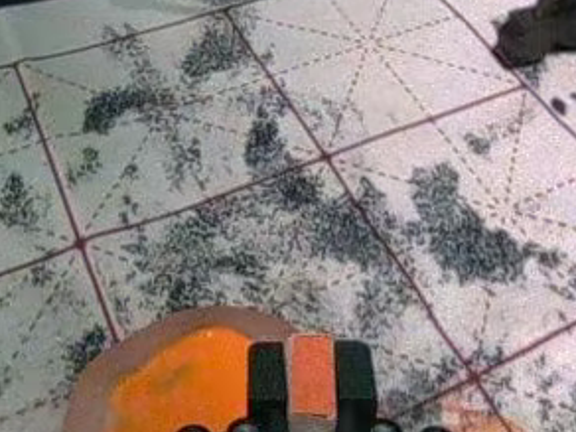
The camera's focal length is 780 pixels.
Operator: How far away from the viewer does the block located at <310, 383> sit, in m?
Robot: 0.15 m.
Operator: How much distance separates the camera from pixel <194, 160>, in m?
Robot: 0.30 m.
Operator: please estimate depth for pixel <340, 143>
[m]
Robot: 0.31 m.
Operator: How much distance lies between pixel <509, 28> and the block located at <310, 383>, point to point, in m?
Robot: 0.23 m.
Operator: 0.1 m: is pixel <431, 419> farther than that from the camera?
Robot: Yes.
